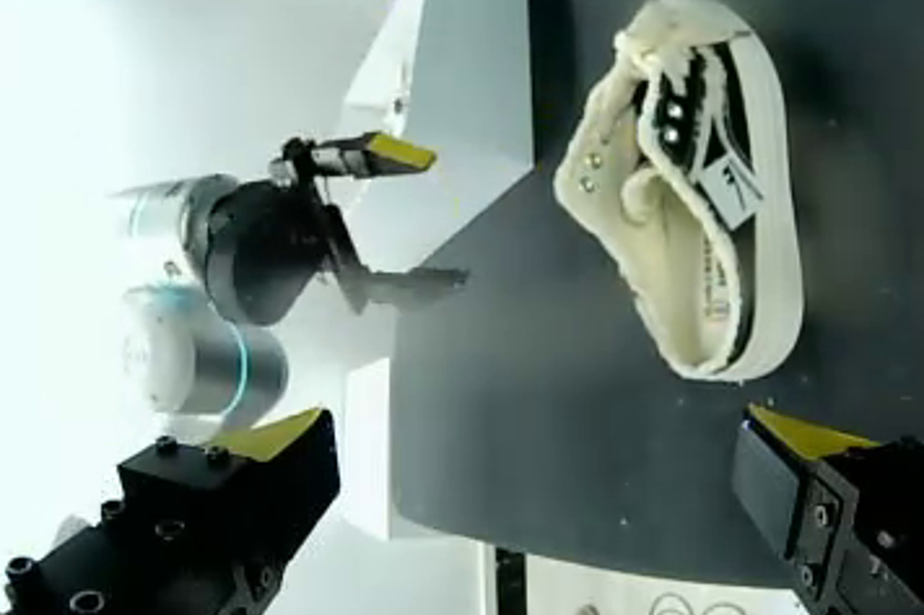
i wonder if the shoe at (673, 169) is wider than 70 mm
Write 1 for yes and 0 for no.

1

